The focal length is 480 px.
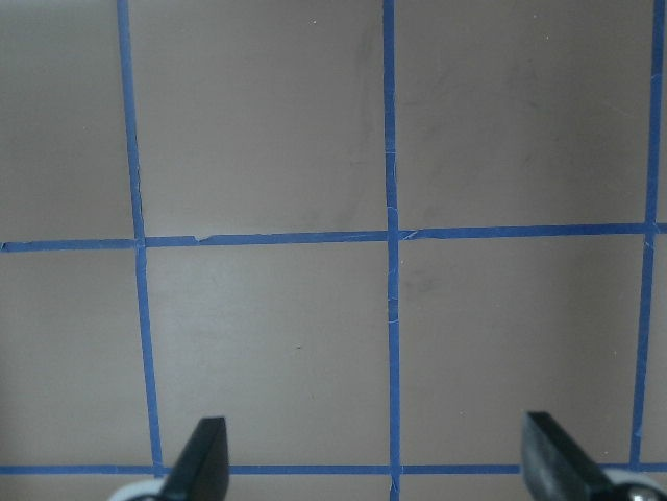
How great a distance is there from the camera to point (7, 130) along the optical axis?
0.463 metres

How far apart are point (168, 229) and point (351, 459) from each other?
0.962 ft

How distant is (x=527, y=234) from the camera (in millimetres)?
452

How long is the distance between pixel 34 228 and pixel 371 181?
332mm

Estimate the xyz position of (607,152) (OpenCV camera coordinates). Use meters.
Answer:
(0.246, -0.088, 0.438)

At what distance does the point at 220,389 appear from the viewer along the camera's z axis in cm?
48.7

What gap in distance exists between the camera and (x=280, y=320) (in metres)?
0.474

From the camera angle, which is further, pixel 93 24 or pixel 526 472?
pixel 93 24

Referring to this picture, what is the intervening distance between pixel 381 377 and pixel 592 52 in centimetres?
35.4

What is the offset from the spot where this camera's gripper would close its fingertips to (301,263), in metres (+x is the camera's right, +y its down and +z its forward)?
(-0.044, -0.045, 0.305)

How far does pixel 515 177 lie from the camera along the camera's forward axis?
44.5 centimetres

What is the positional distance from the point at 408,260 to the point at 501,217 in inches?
3.74

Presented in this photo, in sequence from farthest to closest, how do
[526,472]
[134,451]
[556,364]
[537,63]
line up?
[134,451], [556,364], [537,63], [526,472]

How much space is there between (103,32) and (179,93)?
0.291 feet

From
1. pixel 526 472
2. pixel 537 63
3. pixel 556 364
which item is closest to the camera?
pixel 526 472

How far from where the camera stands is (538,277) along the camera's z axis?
456 millimetres

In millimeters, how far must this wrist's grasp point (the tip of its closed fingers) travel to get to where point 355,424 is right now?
345

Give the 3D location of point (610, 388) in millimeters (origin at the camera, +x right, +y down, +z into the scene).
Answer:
(266, 134, 468)

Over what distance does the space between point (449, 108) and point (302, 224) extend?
172 mm

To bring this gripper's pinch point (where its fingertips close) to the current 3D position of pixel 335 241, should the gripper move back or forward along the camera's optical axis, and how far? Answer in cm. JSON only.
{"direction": "forward", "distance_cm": 30.1}

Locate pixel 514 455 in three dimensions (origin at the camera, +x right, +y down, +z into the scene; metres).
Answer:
(0.178, 0.204, 0.482)

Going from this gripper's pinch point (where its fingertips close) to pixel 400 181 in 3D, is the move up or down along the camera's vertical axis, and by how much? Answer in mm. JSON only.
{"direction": "up", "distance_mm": 122}

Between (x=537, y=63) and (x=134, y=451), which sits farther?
(x=134, y=451)

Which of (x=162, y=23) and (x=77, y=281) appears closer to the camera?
(x=162, y=23)

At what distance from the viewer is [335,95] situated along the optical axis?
44.3 centimetres

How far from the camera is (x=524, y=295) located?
0.459 meters

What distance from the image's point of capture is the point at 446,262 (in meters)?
0.459
